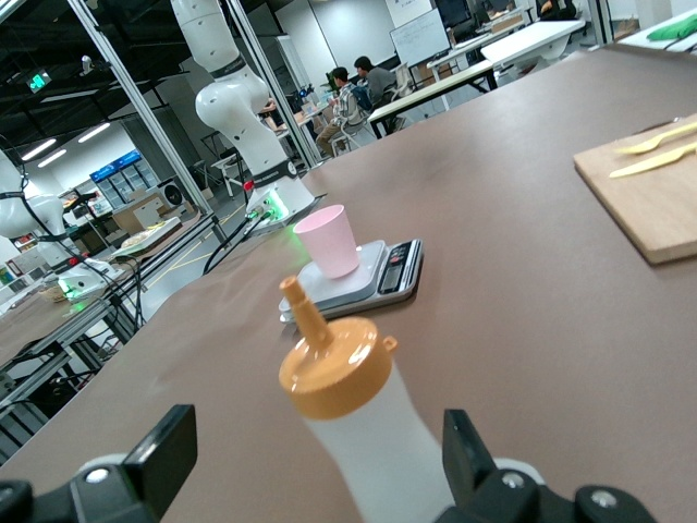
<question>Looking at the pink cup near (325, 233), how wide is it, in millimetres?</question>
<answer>65 mm</answer>
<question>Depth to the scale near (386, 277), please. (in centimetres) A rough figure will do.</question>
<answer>57 cm</answer>
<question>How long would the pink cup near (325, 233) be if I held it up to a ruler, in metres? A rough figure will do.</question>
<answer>0.10 m</answer>
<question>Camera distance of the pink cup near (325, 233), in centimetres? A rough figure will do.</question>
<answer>55 cm</answer>
